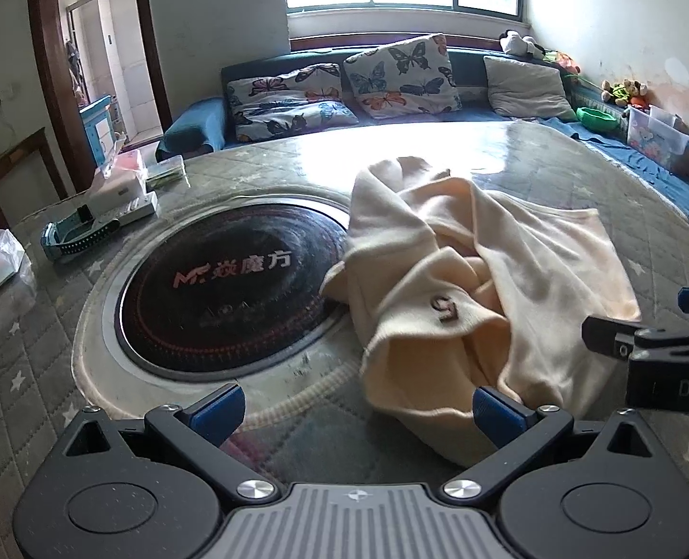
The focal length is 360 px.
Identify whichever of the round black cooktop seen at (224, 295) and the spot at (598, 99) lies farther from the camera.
spot at (598, 99)
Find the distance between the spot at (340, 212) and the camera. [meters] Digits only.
0.361
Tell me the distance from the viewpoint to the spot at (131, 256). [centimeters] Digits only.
34.2
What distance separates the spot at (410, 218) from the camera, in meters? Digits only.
0.242
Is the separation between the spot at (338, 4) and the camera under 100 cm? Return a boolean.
false
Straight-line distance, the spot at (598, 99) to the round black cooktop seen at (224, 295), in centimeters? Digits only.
250.3
